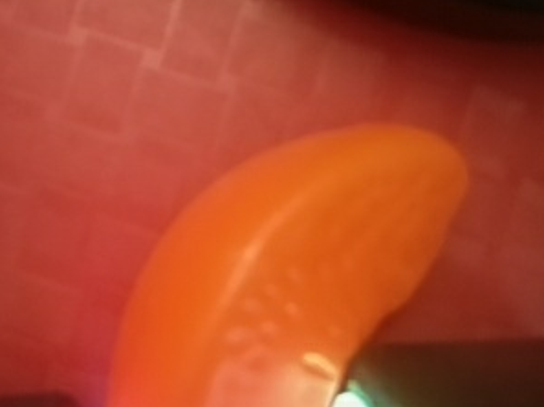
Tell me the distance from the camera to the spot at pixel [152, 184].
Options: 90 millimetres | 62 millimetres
62 millimetres
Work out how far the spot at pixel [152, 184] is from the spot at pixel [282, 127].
15 millimetres
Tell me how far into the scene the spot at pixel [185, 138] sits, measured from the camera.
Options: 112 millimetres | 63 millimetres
63 millimetres
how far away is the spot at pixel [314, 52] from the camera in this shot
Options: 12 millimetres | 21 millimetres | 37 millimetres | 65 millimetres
65 millimetres
